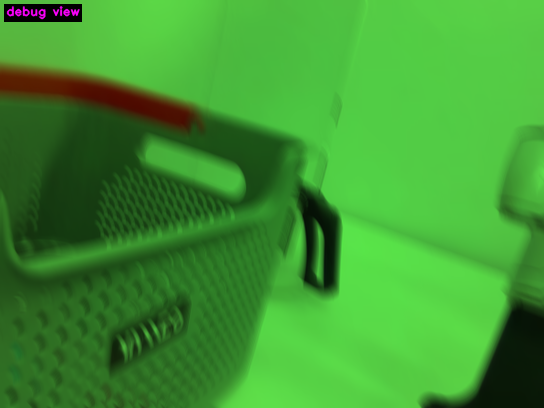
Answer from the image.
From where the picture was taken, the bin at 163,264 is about 27.1 centimeters away.
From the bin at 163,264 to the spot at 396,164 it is 76.4 centimeters.
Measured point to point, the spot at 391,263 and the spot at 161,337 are 57.5 centimeters apart.
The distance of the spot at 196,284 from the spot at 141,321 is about 4.4 centimeters.
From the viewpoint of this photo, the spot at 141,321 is 27.0 centimeters away.
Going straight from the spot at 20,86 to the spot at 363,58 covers 66.6 centimeters.
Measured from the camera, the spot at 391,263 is 81.5 centimeters away.
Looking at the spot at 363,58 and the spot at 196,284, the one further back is the spot at 363,58.
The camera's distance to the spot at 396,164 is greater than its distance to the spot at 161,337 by 68.8 centimeters.
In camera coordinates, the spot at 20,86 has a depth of 45.4 centimeters.
